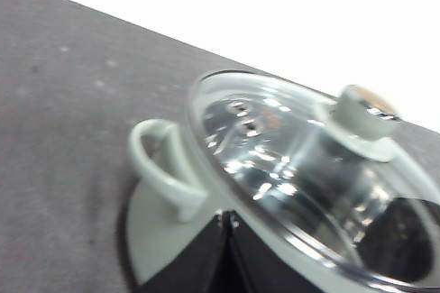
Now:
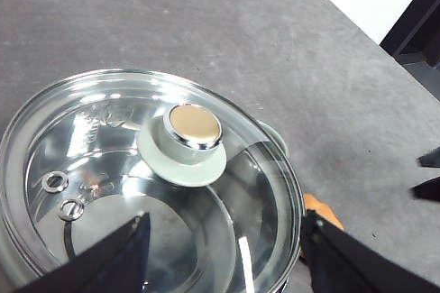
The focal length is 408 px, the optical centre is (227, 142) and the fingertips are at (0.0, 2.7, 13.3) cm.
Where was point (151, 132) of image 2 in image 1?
[327, 109]
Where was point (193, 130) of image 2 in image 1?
[375, 102]
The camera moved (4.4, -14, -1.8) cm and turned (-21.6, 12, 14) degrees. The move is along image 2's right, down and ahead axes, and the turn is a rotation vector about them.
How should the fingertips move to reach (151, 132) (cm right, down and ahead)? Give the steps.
In image 1: (327, 109)
Lens distortion: small
With the camera's turn undone = (327, 109) rotated by (21.6, -12, -14) degrees = (214, -70)
Shift in y = -70 − 132 = -202 px
Pixels from centre = -70 − 142 = -212 px
Depth = (focal length × move down − pixels from centre × move ahead) / shift = (408 × (-14) − (-212) × (-1.8)) / (-202) = (-5712 − 381.6) / (-202) = -6093.6 / (-202) = 30.2 cm
Right of the camera = (x − centre x) × depth / focal length = (151 − 227) × 30.2 / 408 = -5.6 cm
Down from the camera = (y − centre y) × depth / focal length = (132 − 142) × 30.2 / 408 = -0.7 cm
Offset = (right, down, depth) − fingertips = (-5.6, -0.7, 30.2) − (0.0, 2.7, 13.3) = (-5.6, -3.4, 16.9) cm
Between the fingers? no
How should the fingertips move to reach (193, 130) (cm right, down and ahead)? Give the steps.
In image 1: (375, 102)
Lens distortion: small
With the camera's turn undone = (375, 102) rotated by (21.6, -12, -14) degrees = (262, -89)
Shift in y = -89 − 130 = -219 px
Pixels from centre = -89 − 142 = -231 px
Depth = (focal length × move down − pixels from centre × move ahead) / shift = (408 × (-14) − (-231) × (-1.8)) / (-219) = (-5712 − 415.8) / (-219) = -6127.8 / (-219) = 28.0 cm
Right of the camera = (x − centre x) × depth / focal length = (193 − 227) × 28.0 / 408 = -2.3 cm
Down from the camera = (y − centre y) × depth / focal length = (130 − 142) × 28.0 / 408 = -0.8 cm
Offset = (right, down, depth) − fingertips = (-2.3, -0.8, 28.0) − (0.0, 2.7, 13.3) = (-2.3, -3.5, 14.7) cm
Between the fingers? no
